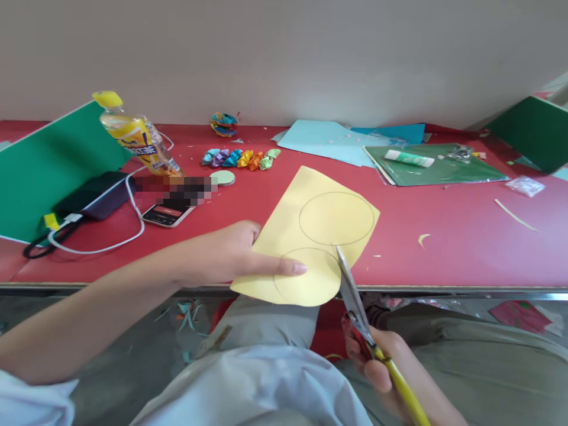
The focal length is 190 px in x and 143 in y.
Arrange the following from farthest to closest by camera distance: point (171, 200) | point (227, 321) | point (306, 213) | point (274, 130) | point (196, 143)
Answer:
1. point (274, 130)
2. point (196, 143)
3. point (171, 200)
4. point (227, 321)
5. point (306, 213)

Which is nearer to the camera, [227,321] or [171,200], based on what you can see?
[227,321]

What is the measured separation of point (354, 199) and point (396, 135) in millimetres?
599

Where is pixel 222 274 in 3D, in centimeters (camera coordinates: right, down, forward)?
(-4.4, 5.7, 13.3)

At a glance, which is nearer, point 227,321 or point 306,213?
point 306,213

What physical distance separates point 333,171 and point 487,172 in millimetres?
395

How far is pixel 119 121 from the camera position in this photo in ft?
0.97

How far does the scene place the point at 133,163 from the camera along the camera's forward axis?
0.48 meters

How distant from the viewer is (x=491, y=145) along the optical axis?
58.6cm

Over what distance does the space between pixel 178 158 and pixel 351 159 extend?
465 millimetres

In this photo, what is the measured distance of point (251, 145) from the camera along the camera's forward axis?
545mm

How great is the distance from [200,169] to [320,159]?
31.6 cm

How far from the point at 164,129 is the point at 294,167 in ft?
1.54

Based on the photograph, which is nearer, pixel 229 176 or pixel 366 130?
pixel 229 176

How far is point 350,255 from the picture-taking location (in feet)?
0.56

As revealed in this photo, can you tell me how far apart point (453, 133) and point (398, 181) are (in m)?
0.42

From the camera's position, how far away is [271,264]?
14.5cm

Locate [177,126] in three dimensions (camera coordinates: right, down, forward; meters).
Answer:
(-0.348, -0.374, 0.603)

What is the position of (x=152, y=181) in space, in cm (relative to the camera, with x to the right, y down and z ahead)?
(-35.5, -11.3, 50.0)

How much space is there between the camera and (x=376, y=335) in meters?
0.20

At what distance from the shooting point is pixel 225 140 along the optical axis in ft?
1.85

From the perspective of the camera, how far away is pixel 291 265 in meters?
0.15

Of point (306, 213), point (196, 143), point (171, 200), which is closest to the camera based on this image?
point (306, 213)
